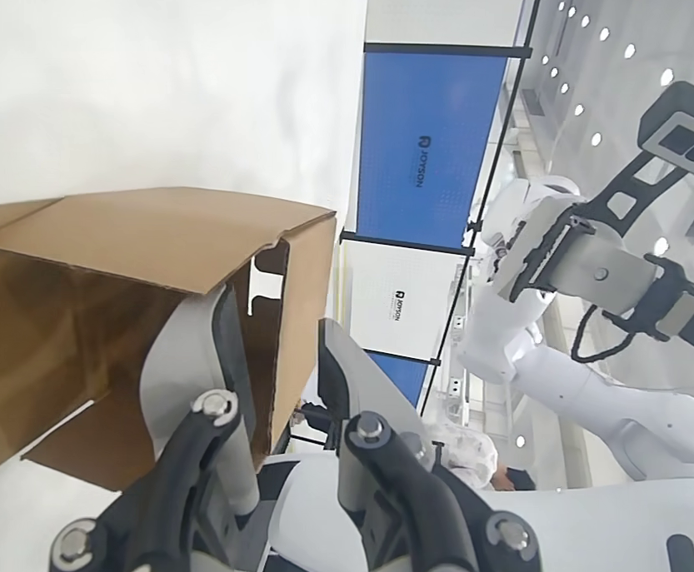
depth to point <232, 101> (centimeters) = 23.1
farther from lens, point <205, 356> or point <404, 321> = point <404, 321>
farther target (point <281, 186>, point <542, 145>) = point <542, 145>
point <137, 571> distance from viewpoint (centimeters) = 5.3
point <330, 366> depth (centimeters) = 10.6
direct distance point <137, 571>–point <330, 366> (centimeters) = 6.4
